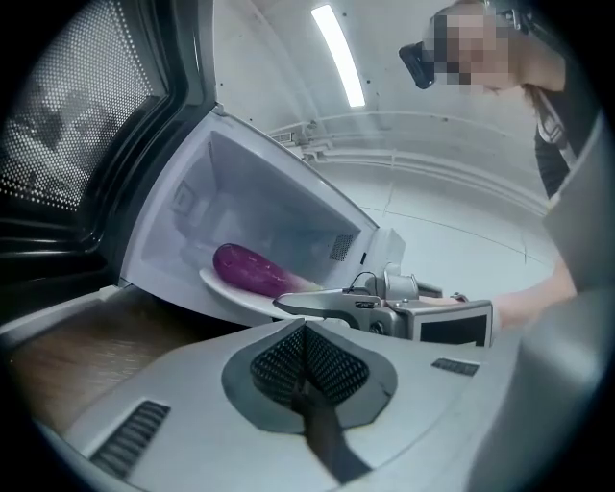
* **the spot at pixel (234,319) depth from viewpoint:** 160 mm
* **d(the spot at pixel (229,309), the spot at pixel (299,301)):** 92 mm
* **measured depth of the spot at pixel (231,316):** 158 mm
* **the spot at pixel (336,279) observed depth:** 261 mm
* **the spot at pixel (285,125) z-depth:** 2546 mm
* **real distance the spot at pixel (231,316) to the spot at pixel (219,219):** 309 mm
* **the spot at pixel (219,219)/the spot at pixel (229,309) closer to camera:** The spot at pixel (229,309)
